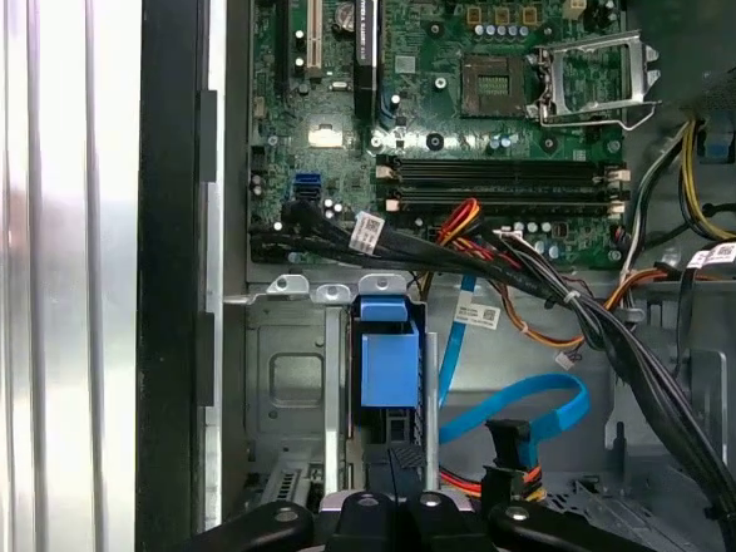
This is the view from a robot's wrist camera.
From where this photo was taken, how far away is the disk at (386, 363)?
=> 18.0 centimeters
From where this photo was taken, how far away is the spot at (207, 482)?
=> 16.7 centimeters
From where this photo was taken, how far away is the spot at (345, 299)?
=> 18.0 centimeters
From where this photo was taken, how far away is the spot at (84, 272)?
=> 33.5 centimeters
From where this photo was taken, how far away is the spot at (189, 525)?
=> 16.0 centimeters
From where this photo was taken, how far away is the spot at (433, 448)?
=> 19.0 centimeters
